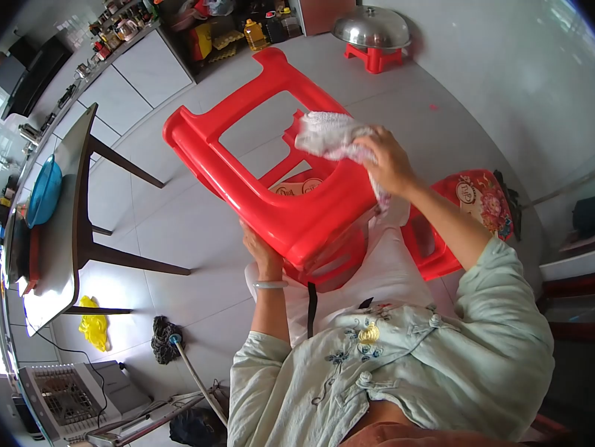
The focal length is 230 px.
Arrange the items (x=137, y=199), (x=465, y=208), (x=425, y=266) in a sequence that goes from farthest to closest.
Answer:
1. (x=137, y=199)
2. (x=425, y=266)
3. (x=465, y=208)

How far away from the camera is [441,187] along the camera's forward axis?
0.63 metres

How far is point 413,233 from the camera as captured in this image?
0.85m

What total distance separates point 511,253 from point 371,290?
39.5 cm

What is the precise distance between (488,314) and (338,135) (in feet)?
1.12

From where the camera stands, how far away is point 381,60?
1.32 meters

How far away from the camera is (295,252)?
0.40 metres

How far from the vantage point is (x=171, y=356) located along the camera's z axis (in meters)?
1.06

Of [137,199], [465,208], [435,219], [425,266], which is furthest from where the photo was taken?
[137,199]

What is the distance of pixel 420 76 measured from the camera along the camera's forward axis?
1355 mm

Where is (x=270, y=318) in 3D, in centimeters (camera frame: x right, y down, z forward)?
(-5.1, 17.7, 40.4)

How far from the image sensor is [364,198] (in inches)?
14.89

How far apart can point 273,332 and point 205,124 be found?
1.431ft

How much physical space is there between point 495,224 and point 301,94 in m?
0.70

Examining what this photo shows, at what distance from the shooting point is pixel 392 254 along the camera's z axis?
0.67 m

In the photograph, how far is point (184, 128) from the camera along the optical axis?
0.44m

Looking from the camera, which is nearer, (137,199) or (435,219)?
(435,219)

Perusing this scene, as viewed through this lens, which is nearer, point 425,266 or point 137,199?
point 425,266

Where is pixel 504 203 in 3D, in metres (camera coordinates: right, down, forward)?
(0.721, -0.073, 0.556)

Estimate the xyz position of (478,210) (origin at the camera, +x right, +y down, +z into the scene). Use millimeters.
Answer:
(580, -45, 570)

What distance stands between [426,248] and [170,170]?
5.397 feet

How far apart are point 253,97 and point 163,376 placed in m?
1.66
